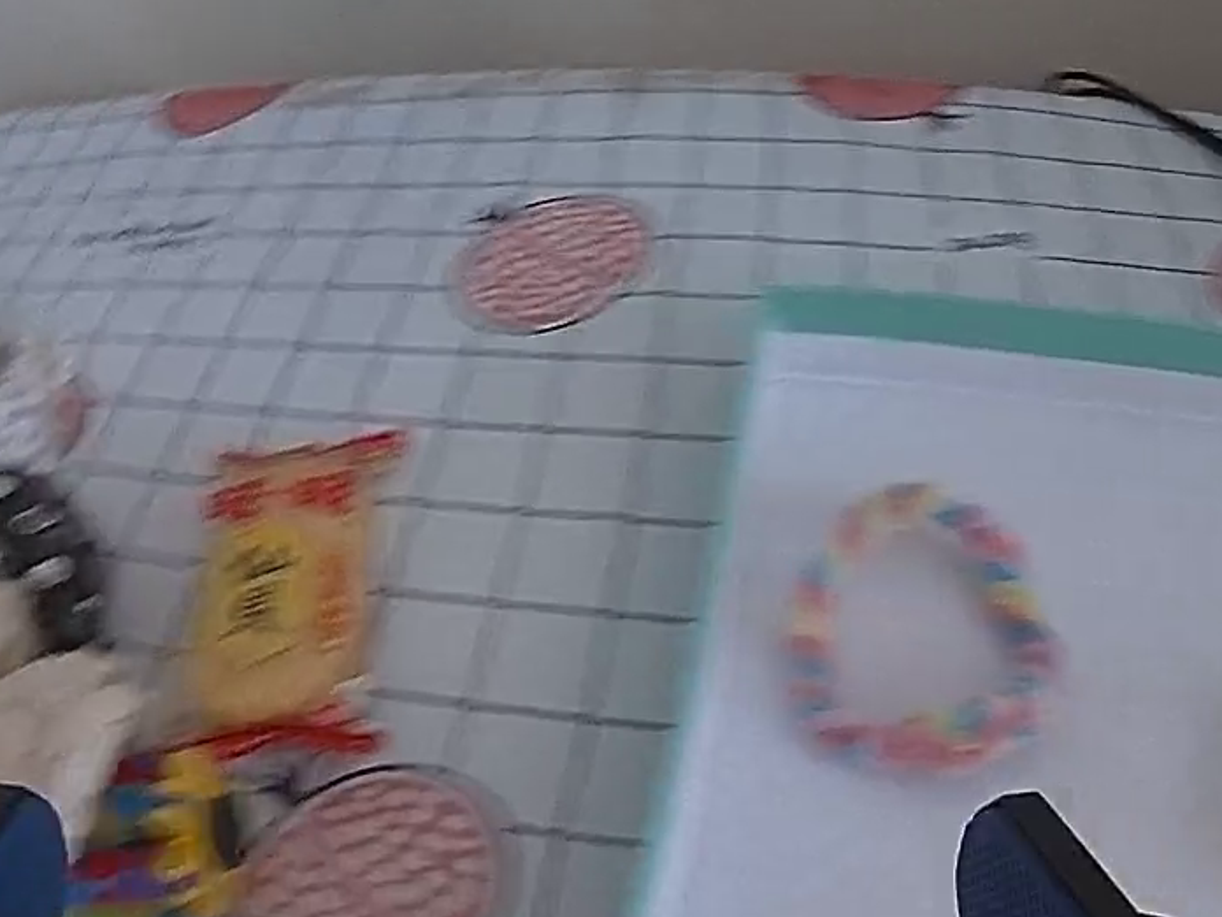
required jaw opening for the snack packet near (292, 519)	1.7 inches
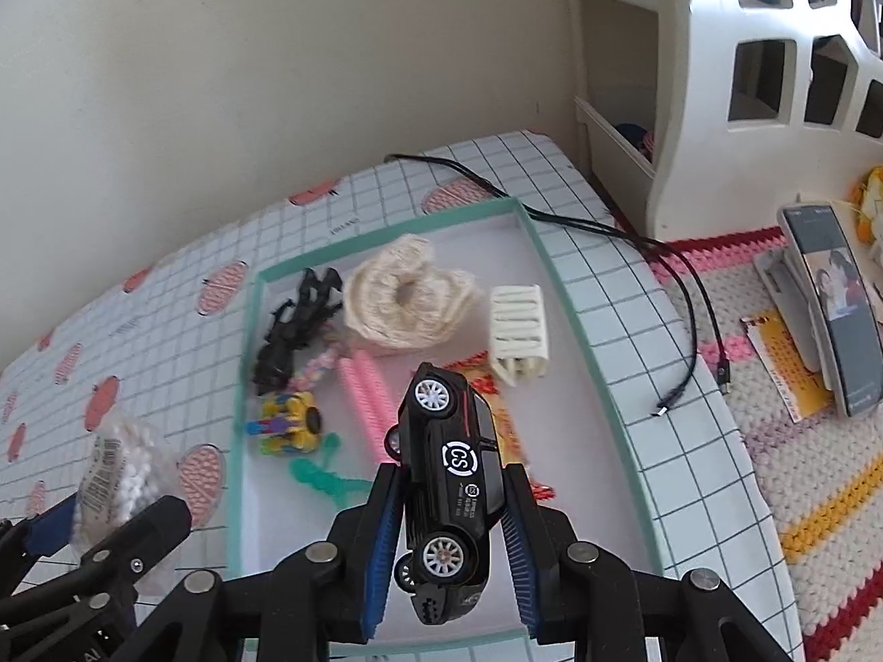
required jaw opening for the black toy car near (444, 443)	1.0 inches
